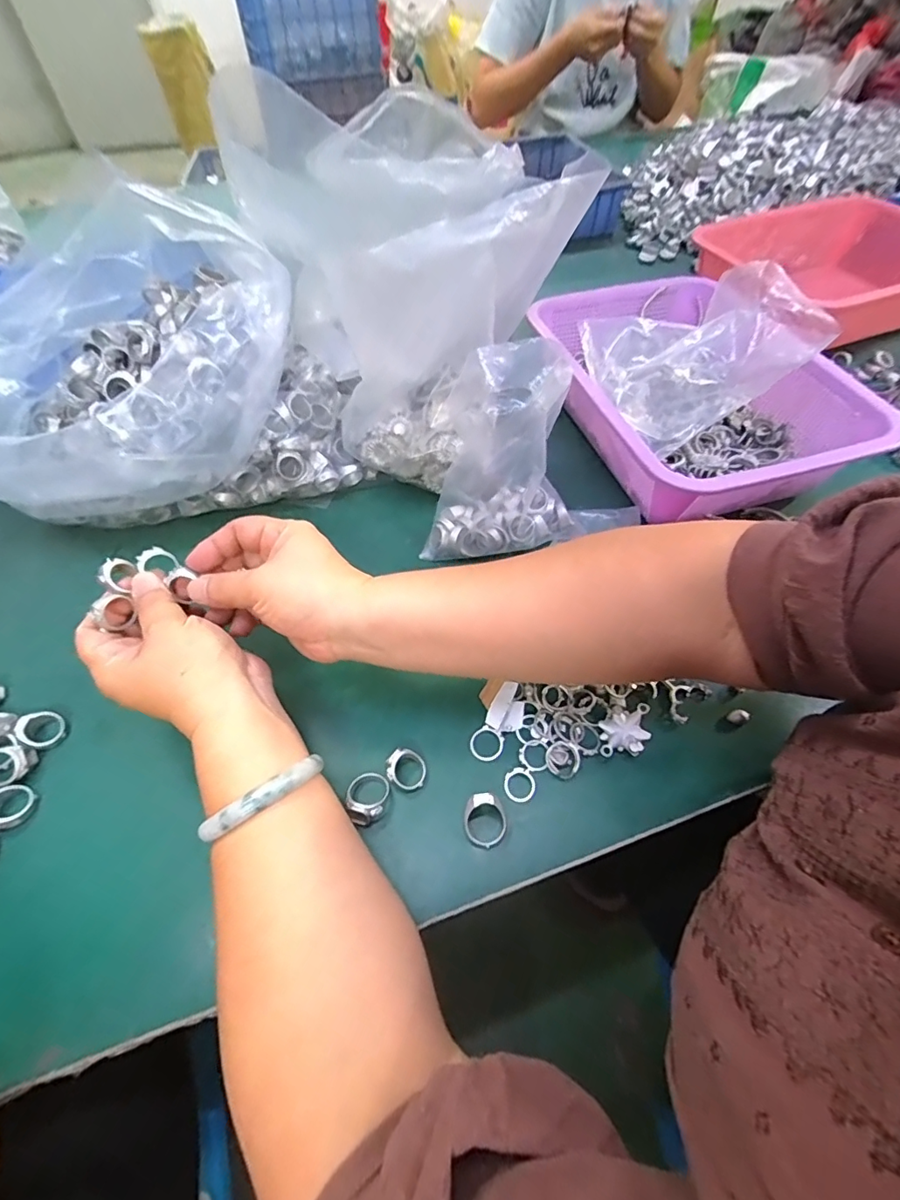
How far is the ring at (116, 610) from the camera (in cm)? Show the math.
Endpoints: (88, 615), (136, 615)
Actual size ~ 2.8 cm
Size in pixels = 136 - 88 = 48 px
Focal length ~ 490 px
Depth = focal length * actual size / size in pixels = 490 * 2.8 / 48 = 28.6 cm
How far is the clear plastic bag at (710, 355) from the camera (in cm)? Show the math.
Endpoints: (610, 400), (790, 280)
Actual size ~ 18.9 cm
Size in pixels = sqrt((790 - 610)**2 + (400 - 280)**2) = 216 px
Depth = focal length * actual size / size in pixels = 490 * 18.9 / 216 = 42.9 cm
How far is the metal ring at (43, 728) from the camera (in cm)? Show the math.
Endpoints: (13, 731), (67, 731)
Actual size ~ 3.6 cm
Size in pixels = 67 - 13 = 54 px
Depth = focal length * actual size / size in pixels = 490 * 3.6 / 54 = 32.7 cm
